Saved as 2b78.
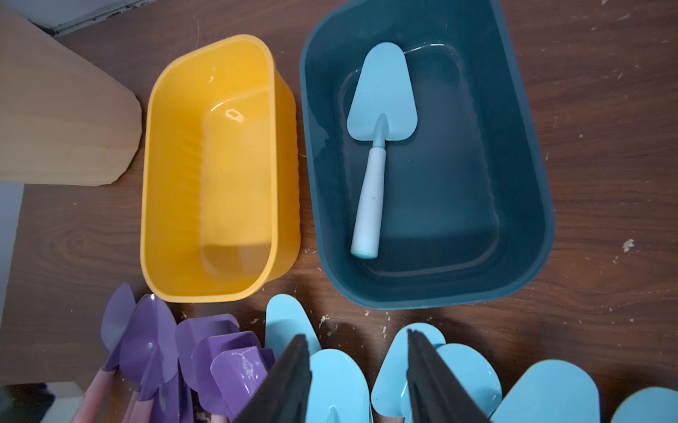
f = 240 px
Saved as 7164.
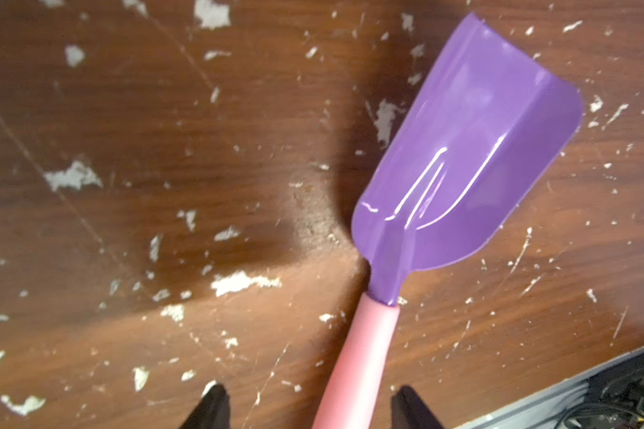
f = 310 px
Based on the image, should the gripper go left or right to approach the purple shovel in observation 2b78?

Left.

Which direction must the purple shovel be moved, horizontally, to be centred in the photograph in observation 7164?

Left.

